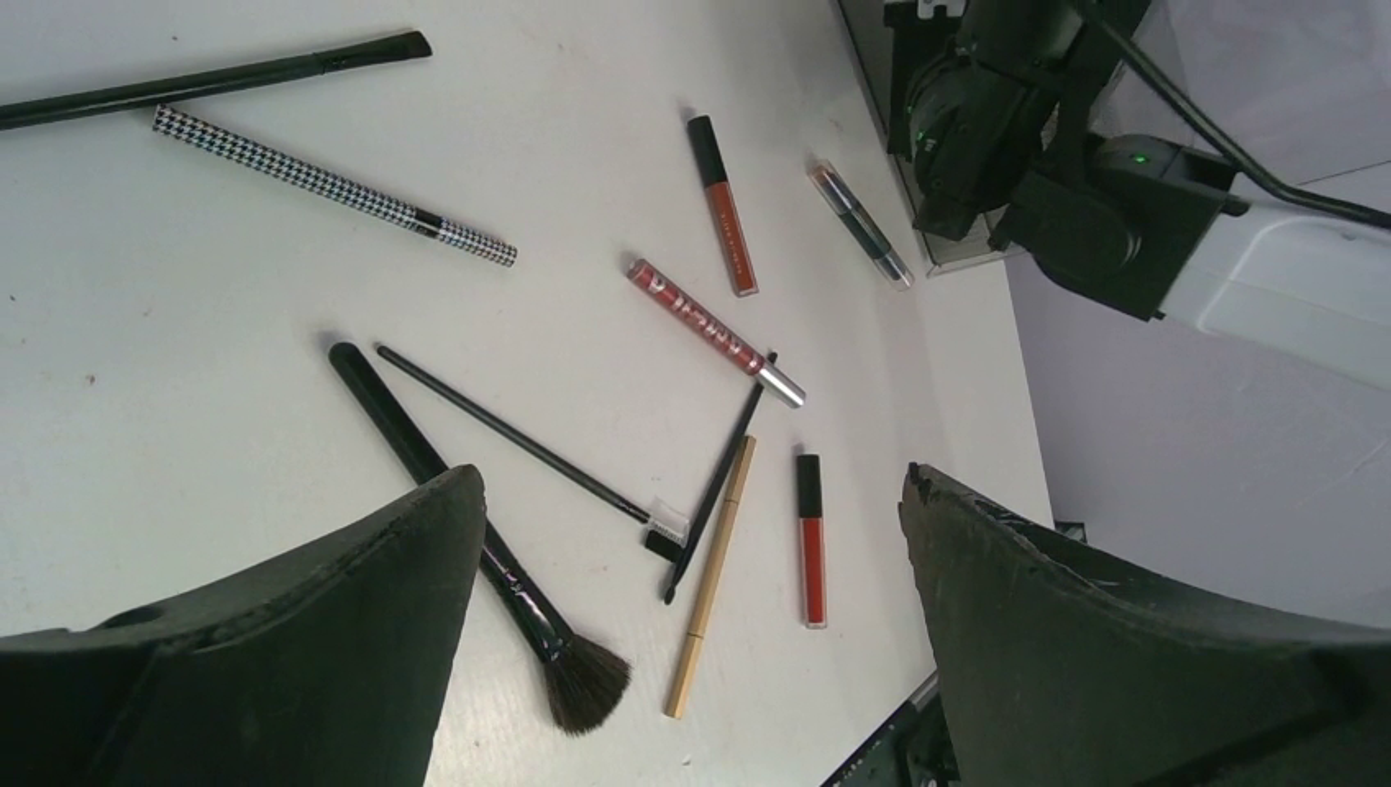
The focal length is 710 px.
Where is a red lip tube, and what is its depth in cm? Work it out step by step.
Position in the image: (809, 463)
Edges: (807, 454), (818, 628)
Size in pixels = √((818 − 807)² + (628 − 454)²) = 174 px
Actual size ≈ 10.5 cm
Distance = focal length × actual size ÷ size in pixels = 710 × 10.5 ÷ 174 = 42.8 cm
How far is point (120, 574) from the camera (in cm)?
20.9
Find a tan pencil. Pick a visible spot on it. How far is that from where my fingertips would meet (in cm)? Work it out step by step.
Where the fingertips would meet: at (691, 480), depth ≈ 14.9 cm
Tan pencil: at (673, 712), depth ≈ 34.5 cm
Forward = object depth − fingertip depth = 34.5 − 14.9 = 19.6 cm
Right of the fingertips ≈ -1.1 cm
Down from the fingertips ≈ 13.8 cm
Total distance = √(forward² + right² + down²) = √(19.6² + (-1.1)² + 13.8²) = 24.0 cm
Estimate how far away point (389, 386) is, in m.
0.269
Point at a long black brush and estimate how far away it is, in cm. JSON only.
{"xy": [586, 673], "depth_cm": 30.3}
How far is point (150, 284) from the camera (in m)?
0.221
